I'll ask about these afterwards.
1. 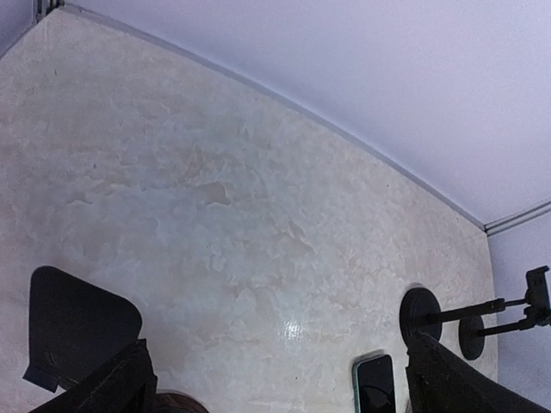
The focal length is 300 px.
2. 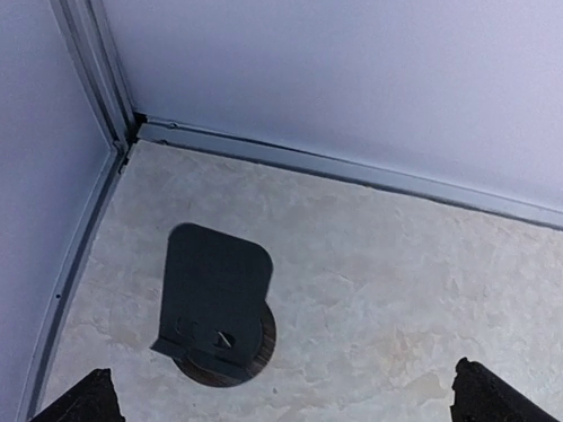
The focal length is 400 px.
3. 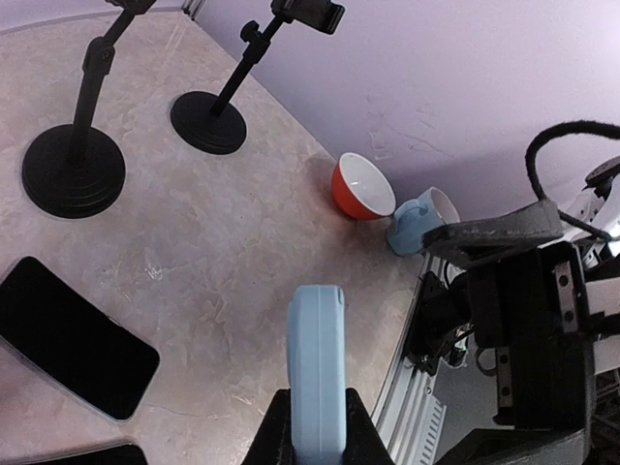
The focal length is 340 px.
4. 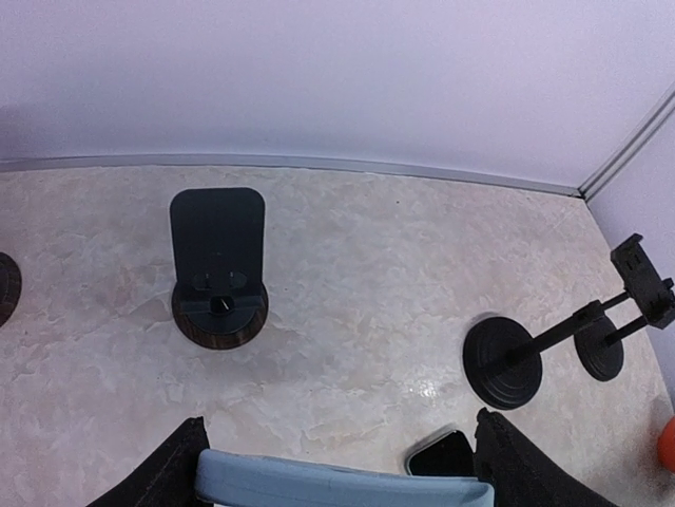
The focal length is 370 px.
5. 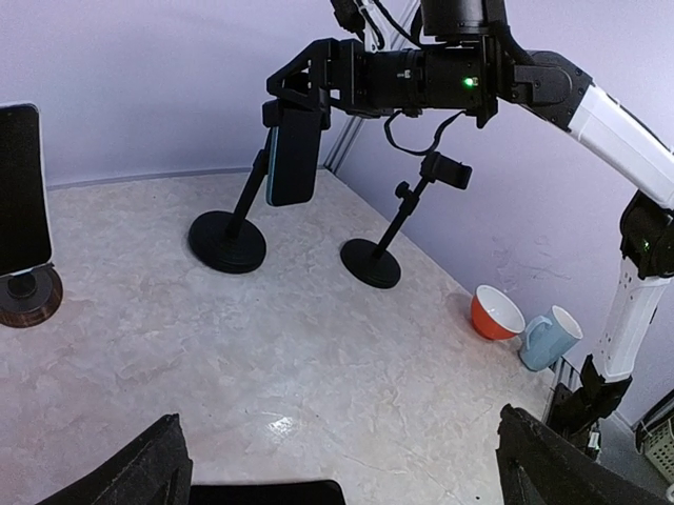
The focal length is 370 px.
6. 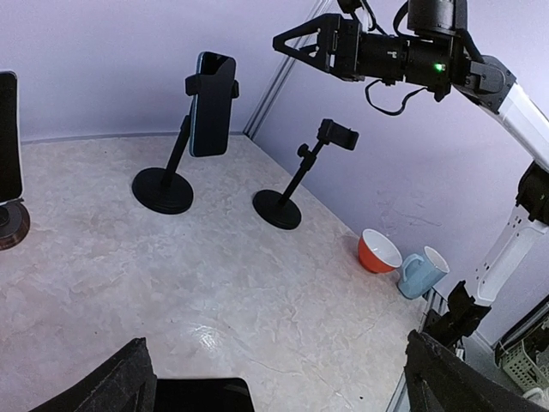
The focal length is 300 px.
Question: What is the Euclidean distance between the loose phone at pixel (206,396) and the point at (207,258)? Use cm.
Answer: 22 cm.

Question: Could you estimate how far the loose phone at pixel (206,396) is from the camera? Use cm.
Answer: 27 cm.

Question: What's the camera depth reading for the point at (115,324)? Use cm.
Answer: 29 cm.

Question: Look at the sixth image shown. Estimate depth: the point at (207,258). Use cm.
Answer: 45 cm.

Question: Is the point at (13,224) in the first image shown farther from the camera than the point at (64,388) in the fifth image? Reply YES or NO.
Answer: NO.

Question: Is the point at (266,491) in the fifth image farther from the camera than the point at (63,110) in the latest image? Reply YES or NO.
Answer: NO.

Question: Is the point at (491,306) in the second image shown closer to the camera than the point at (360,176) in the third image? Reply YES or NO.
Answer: YES.

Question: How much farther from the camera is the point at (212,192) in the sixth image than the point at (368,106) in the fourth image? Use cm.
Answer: 14 cm.

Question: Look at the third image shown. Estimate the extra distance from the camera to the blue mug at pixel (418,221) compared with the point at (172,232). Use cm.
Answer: 18 cm.

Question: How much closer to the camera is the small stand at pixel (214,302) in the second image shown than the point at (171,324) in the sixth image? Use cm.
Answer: 8 cm.

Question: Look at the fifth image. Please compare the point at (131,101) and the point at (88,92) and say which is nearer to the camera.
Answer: The point at (88,92).

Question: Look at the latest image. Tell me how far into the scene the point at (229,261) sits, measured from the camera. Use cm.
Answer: 47 cm.

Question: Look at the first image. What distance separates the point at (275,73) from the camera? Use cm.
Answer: 45 cm.

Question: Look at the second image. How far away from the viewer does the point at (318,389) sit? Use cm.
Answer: 31 cm.

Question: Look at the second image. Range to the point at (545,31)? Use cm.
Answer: 23 cm.

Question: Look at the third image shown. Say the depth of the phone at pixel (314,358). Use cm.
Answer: 7 cm.

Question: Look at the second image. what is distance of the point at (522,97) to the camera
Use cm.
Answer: 29 cm.

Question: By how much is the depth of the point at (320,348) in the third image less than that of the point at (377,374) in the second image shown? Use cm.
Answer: 25 cm.

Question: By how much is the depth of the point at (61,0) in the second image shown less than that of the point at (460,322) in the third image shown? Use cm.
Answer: 21 cm.

